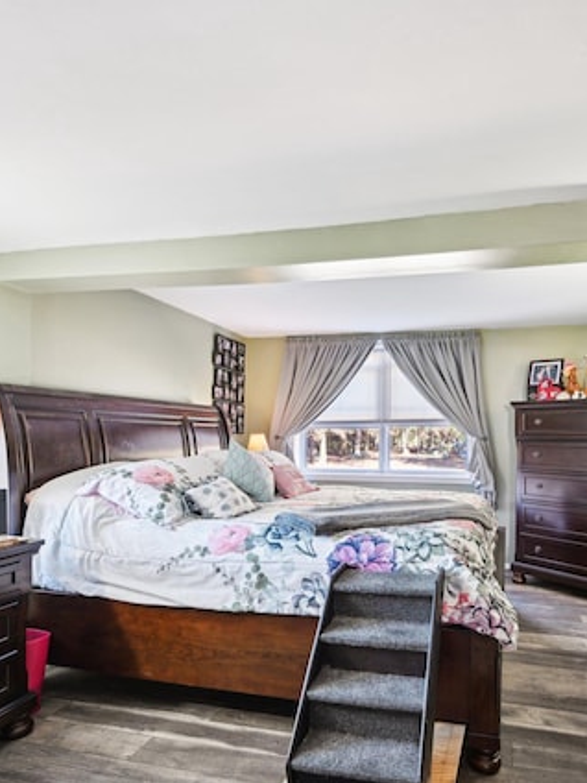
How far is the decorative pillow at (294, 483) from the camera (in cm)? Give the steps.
Endpoints: (275, 488), (317, 488)
Real size ≈ 30.4 cm
Apparent size = 317 − 275 = 42 px
Focal length ≈ 560 px
Depth = focal length × real size / apparent size = 560 × 30.4 / 42 = 405.3 cm
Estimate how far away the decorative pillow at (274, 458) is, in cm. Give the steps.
Endpoints: (258, 452), (294, 463)
Real size ≈ 29.7 cm
Apparent size = √((294 − 258)² + (463 − 452)²) = 38 px
Depth = focal length × real size / apparent size = 560 × 29.7 / 38 = 437.7 cm
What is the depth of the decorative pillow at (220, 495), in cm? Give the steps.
Endpoints: (186, 500), (254, 501)
Real size ≈ 37.1 cm
Apparent size = √((254 − 186)² + (501 − 500)²) = 68 px
Depth = focal length × real size / apparent size = 560 × 37.1 / 68 = 305.5 cm
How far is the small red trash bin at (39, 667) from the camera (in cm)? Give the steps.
Endpoints: (38, 628), (38, 706)
Real size ≈ 36.3 cm
Apparent size = 706 − 628 = 78 px
Depth = focal length × real size / apparent size = 560 × 36.3 / 78 = 260.6 cm
